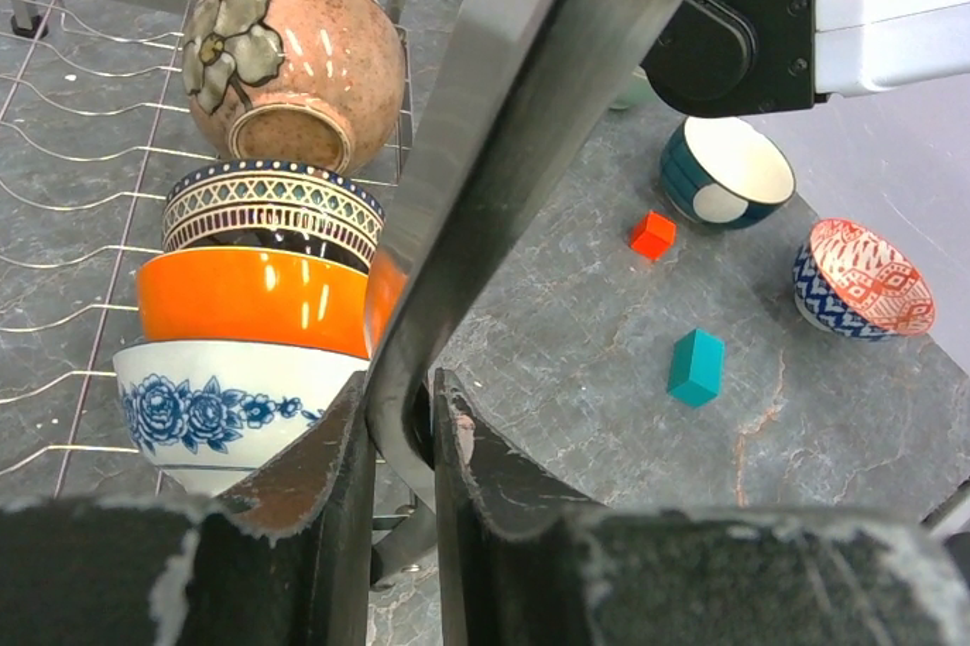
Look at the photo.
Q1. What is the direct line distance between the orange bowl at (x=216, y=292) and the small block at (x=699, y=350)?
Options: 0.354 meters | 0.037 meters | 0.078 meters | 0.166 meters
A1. 0.354 meters

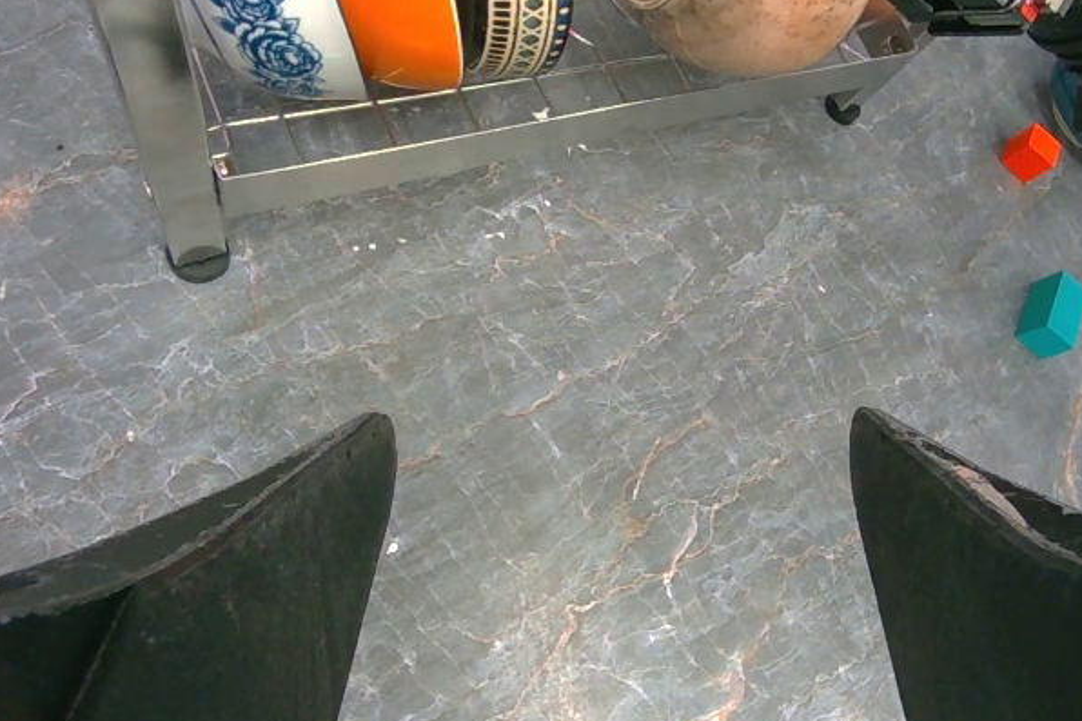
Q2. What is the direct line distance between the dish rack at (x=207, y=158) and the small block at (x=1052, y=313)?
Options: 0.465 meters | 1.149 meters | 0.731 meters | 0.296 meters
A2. 0.465 meters

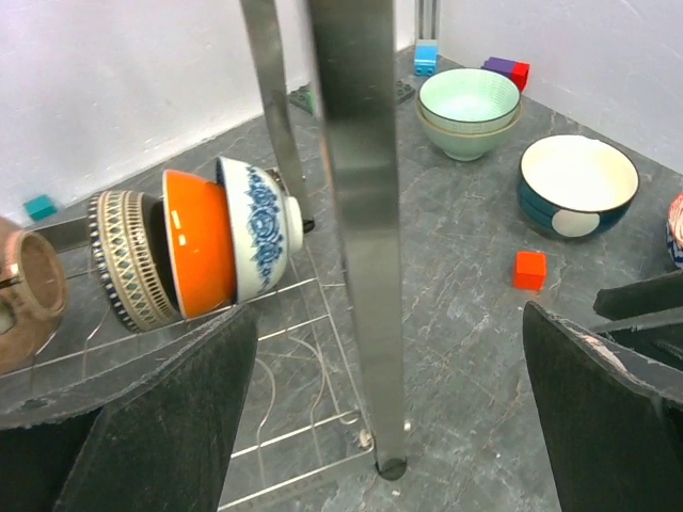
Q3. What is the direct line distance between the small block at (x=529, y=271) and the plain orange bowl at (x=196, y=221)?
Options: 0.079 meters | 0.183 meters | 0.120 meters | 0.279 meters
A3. 0.279 meters

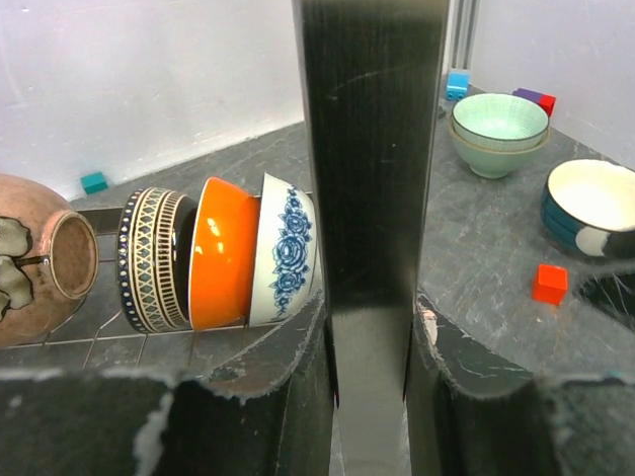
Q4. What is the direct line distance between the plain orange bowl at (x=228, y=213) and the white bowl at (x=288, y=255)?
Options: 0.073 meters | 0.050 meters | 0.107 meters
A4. 0.050 meters

